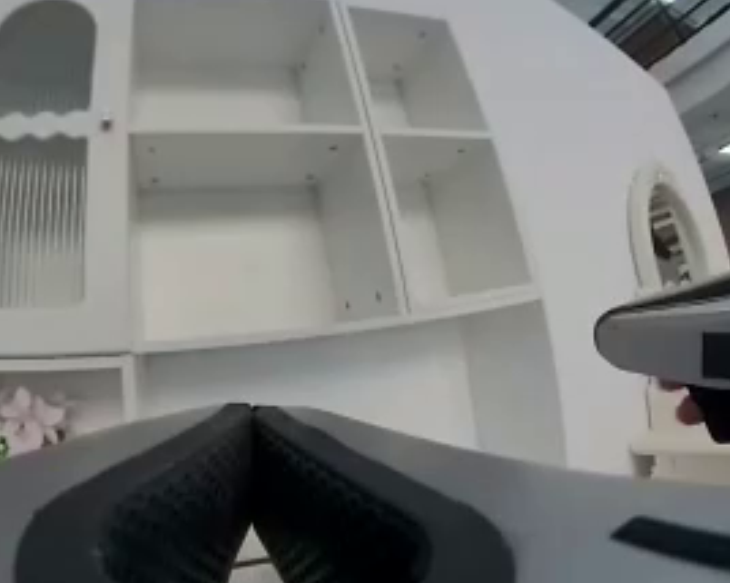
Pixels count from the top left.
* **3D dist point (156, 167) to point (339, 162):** 34.1 cm
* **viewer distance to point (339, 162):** 75.7 cm
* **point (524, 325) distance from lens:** 81.6 cm
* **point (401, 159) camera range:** 80.2 cm
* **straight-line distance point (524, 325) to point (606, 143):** 101.8 cm
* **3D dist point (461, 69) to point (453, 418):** 74.3 cm
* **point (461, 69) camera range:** 81.0 cm
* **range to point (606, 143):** 141.8 cm
